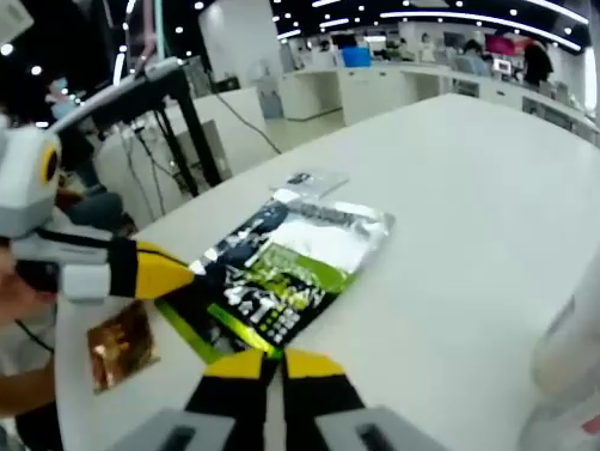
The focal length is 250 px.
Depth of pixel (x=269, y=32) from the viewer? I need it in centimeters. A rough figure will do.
Approx. 305 cm.
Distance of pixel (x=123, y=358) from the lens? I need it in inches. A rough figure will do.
Approx. 5 in.
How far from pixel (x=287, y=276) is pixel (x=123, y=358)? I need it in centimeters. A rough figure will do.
Approx. 13 cm.
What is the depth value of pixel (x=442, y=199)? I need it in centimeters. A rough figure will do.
Approx. 23 cm.
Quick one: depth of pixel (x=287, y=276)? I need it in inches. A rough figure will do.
Approx. 6 in.
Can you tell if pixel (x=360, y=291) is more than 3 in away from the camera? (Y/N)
Y.
